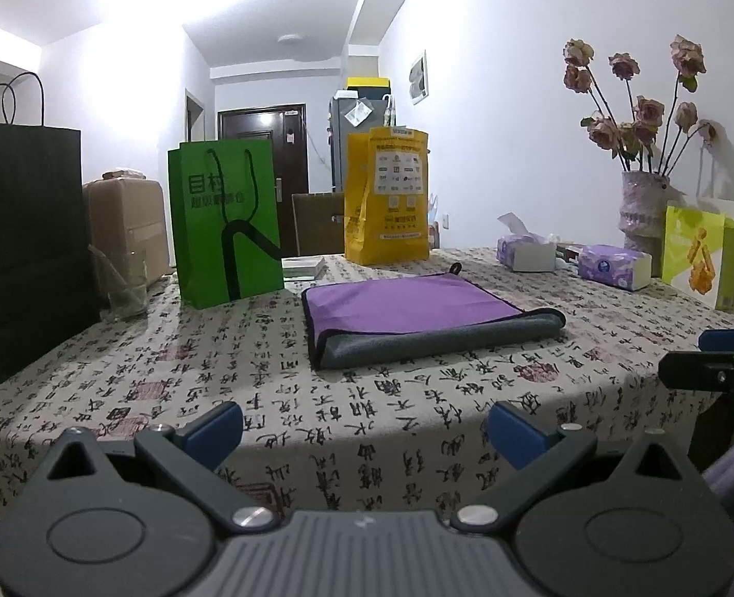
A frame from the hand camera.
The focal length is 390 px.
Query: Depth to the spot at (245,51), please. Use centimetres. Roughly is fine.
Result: 366 cm
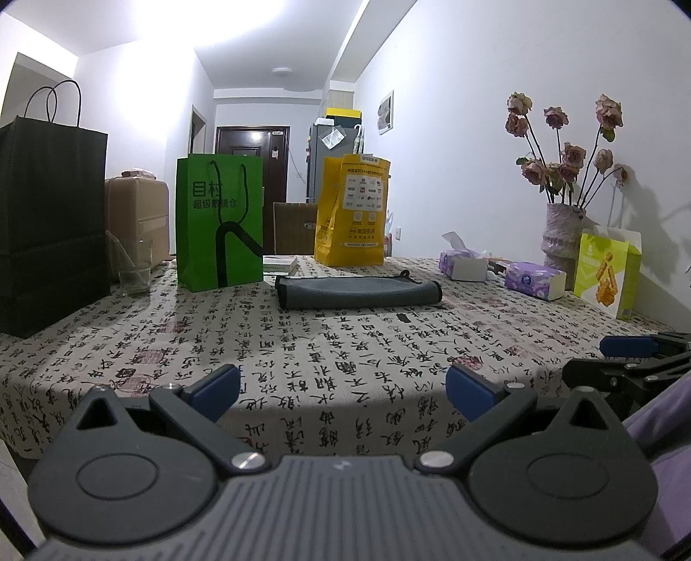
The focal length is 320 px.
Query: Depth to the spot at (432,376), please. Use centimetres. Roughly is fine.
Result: 33 cm
